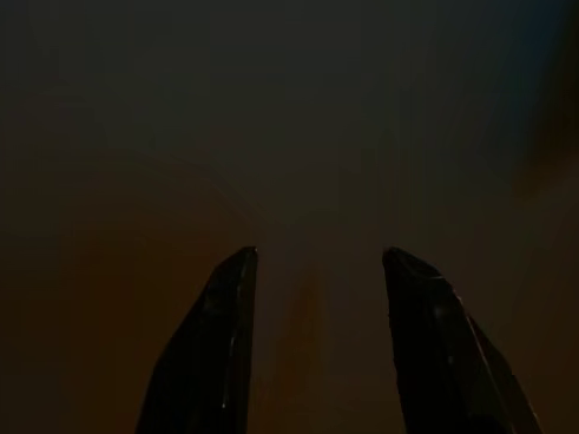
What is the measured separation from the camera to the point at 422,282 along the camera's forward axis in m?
0.086

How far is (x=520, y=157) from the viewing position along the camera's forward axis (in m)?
0.149

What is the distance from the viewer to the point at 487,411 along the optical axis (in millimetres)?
65

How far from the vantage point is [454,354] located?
0.236 feet

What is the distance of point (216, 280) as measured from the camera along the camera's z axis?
0.094m

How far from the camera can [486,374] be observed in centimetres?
6.9
